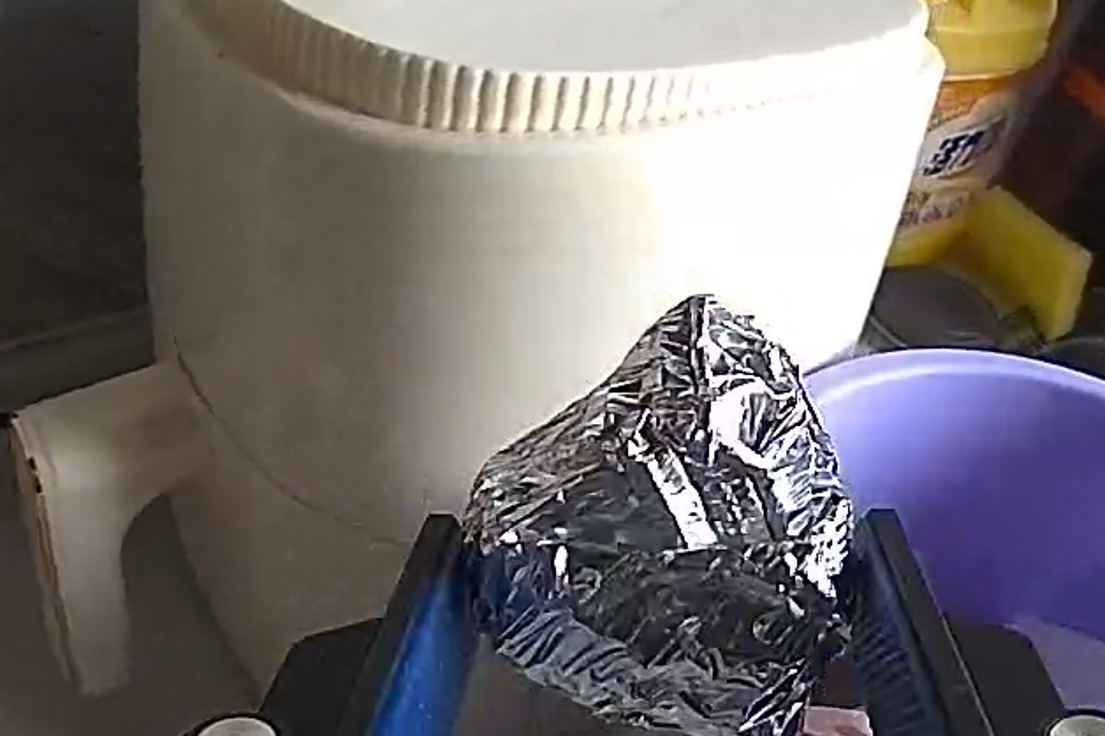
Operator: Which side of the foil wad, left or right in the image, would need padding to protect it from a sideways knock against the cream air fryer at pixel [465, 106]?
Robot: left
Operator: After rotating the image 180 degrees, would the cream air fryer be shown higher than the foil wad?
Robot: no
Operator: Is it true or false that the foil wad lies on the side of the cream air fryer opposite the right?
Robot: false
Operator: If they were exactly equal in size, which would fill more of the frame: the cream air fryer or the foil wad?
Robot: the foil wad
